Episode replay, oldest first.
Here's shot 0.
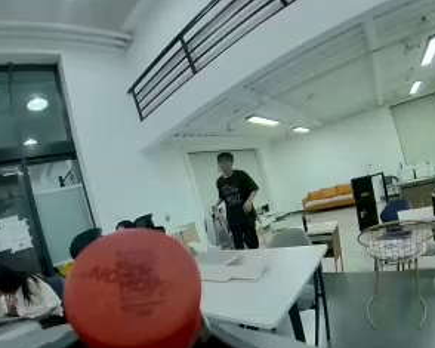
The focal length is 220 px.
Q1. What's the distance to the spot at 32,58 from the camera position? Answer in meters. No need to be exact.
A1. 2.9 m or so.

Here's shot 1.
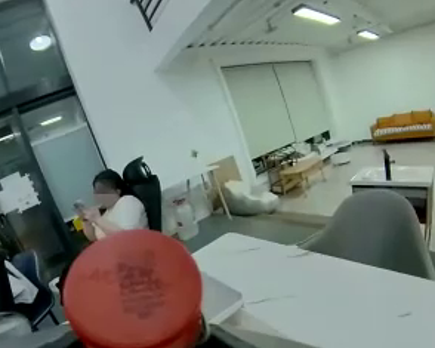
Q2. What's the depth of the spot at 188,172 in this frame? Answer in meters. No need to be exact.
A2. I'd say 2.8 m.

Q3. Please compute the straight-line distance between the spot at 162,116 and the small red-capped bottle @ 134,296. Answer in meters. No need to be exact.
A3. About 3.3 m.

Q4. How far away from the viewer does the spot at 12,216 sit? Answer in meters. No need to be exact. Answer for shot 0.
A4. Around 2.3 m.

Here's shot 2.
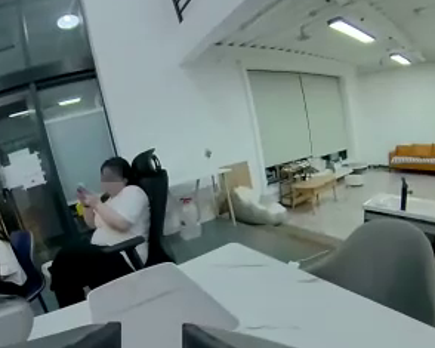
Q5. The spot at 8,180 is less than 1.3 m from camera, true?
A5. Nope.

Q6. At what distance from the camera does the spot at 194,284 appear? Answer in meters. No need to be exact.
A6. 0.4 m from the camera.

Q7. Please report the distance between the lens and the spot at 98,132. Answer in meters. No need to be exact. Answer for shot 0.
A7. Roughly 3.4 m from the viewpoint.

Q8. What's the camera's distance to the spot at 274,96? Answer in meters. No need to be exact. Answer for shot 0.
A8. I'd say 4.1 m.

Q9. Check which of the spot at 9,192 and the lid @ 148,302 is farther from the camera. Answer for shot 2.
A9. The spot at 9,192 sits farther back.

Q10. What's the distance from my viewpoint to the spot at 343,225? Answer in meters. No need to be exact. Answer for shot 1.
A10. Its depth is about 0.7 m.

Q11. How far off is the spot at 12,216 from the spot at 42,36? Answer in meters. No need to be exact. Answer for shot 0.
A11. It comes to 3.1 m.

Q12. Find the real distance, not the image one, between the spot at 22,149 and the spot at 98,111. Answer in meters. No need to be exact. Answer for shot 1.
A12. ~1.1 m

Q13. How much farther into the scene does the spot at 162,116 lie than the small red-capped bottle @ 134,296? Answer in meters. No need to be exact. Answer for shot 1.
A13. Roughly 3.1 m.

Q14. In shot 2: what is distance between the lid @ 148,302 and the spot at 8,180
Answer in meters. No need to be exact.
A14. ~3.1 m

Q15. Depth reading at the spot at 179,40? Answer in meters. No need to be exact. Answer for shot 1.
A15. 2.6 m.

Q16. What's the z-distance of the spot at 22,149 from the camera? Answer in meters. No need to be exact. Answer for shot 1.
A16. It's about 2.2 m away.

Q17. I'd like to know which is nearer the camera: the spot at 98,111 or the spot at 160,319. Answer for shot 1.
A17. The spot at 160,319, by the look of it.

